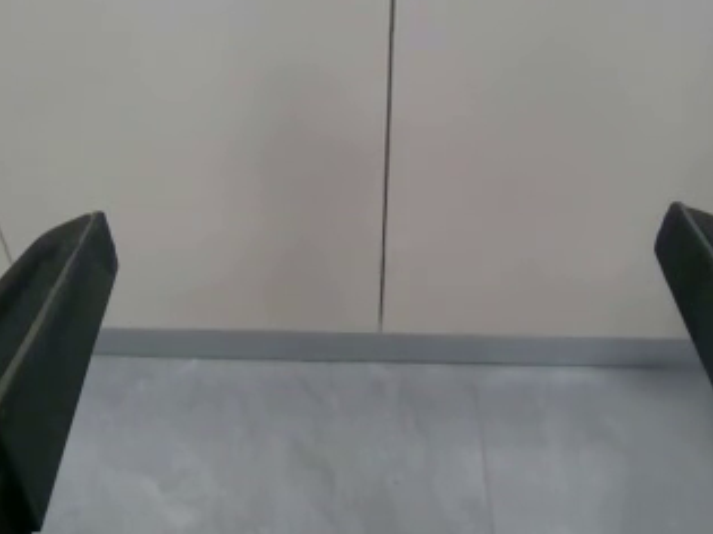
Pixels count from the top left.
### Verify: the point at (141,243) has smaller depth from the camera than the closed cabinet doors at (293,78).
Options: Yes | No
No

### Where along the depth axis is the point at (347,492), counting from the camera?
Options: 46.4 centimeters | 13.9 centimeters | 84.7 centimeters | 25.4 centimeters
84.7 centimeters

### Let me check the distance from the closed cabinet doors at (293,78) to the point at (578,492).
Options: 31.3 centimeters | 56.6 centimeters
56.6 centimeters

### Does the camera see the point at (562,365) from a shorter distance than the point at (435,245)?
Options: Yes | No
No

### Where along the depth axis is the point at (702,419), counting from the camera?
Options: 91.3 centimeters | 46.1 centimeters
91.3 centimeters

### What's the distance to the point at (578,492) from the camera position?
Options: 21.7 centimeters | 42.9 centimeters | 84.6 centimeters
84.6 centimeters

### Depth estimate for the point at (304,510), please.
Options: 39.9 centimeters | 83.1 centimeters
83.1 centimeters

